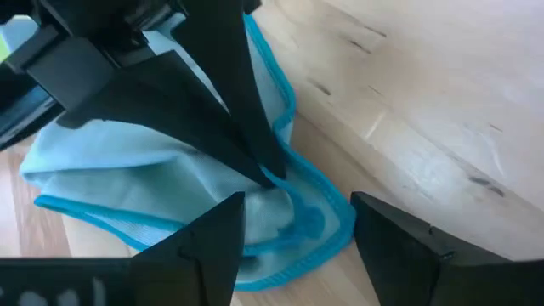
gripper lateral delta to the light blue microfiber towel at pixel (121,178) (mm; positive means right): -92
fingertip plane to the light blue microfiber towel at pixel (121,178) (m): 0.037
